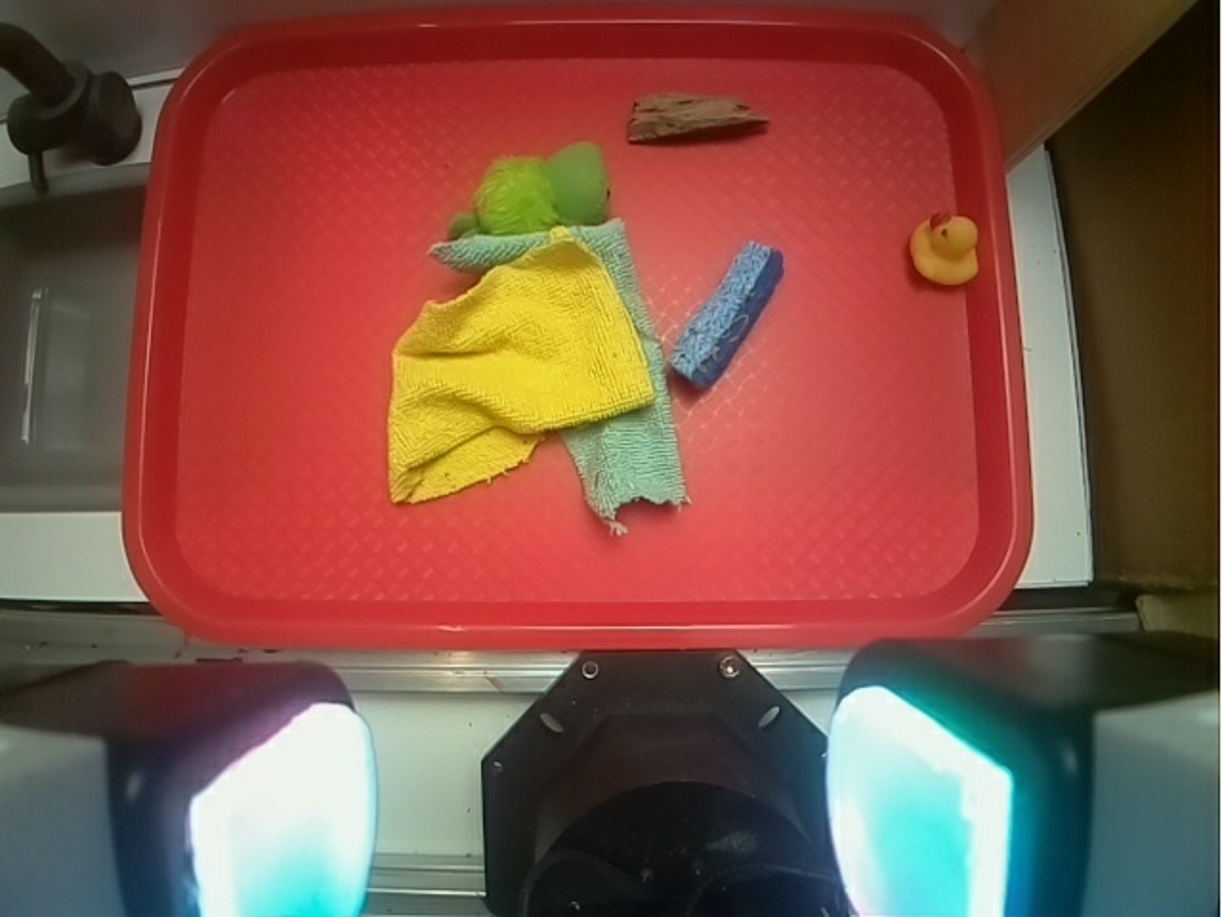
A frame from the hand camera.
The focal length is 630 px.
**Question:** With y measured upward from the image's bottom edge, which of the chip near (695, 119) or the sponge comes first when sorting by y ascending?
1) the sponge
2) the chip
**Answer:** 1) the sponge

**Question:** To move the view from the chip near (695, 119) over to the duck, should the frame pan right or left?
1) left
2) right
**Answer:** 2) right

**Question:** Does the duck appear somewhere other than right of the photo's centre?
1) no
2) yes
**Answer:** 1) no

